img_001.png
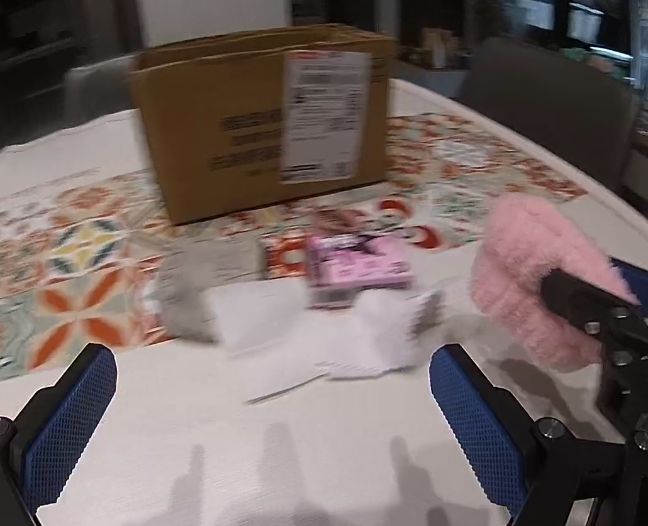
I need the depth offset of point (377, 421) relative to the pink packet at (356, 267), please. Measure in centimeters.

-5.6 cm

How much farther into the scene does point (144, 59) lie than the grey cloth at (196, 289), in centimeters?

7.9 cm

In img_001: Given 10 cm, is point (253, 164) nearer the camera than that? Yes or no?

no

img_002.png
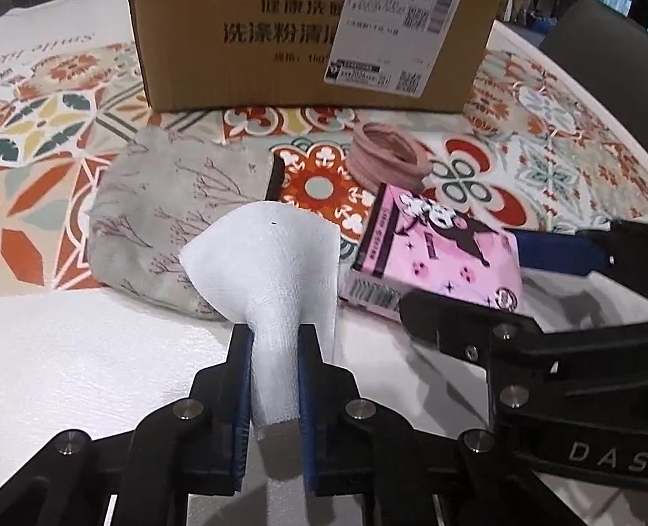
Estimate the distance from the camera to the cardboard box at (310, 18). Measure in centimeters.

19.1 cm

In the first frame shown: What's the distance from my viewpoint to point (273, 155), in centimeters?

33.1 cm

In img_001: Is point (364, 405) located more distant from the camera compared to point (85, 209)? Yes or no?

no

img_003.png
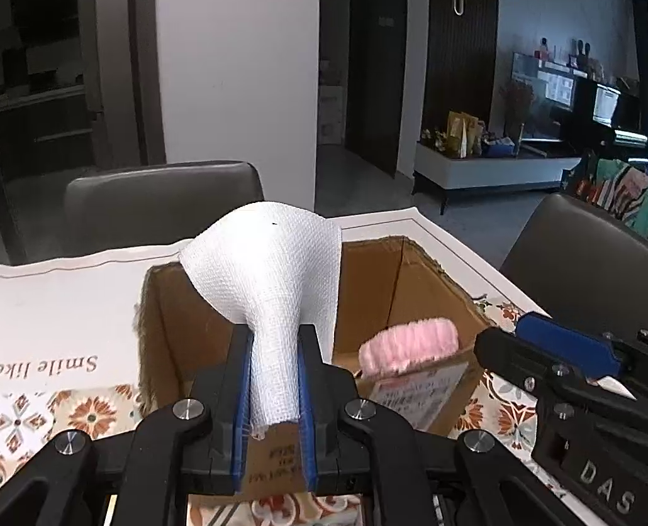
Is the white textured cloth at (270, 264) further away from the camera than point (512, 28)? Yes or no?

no

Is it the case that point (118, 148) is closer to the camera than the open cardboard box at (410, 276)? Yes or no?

no

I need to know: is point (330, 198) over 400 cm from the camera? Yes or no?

no

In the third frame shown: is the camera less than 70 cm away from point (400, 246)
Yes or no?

yes

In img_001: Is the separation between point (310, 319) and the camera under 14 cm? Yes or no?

no

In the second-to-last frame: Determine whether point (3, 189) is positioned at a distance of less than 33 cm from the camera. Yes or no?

yes

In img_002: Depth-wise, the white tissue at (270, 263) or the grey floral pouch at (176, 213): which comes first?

the white tissue

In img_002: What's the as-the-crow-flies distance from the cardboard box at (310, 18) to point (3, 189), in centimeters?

21.1 cm

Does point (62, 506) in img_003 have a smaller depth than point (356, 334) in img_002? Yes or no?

yes

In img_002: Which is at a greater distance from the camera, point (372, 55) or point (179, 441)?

point (372, 55)

